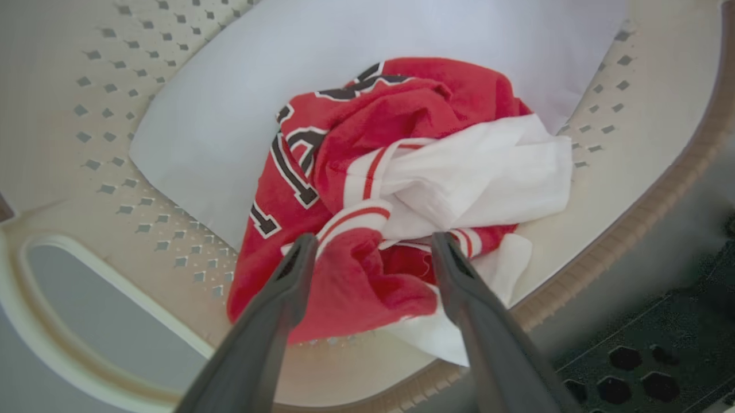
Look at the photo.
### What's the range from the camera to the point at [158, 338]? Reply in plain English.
Maybe 26.5cm.

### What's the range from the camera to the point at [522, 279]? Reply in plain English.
Maybe 13.7cm.

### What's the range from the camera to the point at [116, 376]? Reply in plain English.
Maybe 10.2cm.

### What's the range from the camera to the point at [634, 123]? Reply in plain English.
Maybe 13.9cm.

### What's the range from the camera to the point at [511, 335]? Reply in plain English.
Maybe 6.4cm.

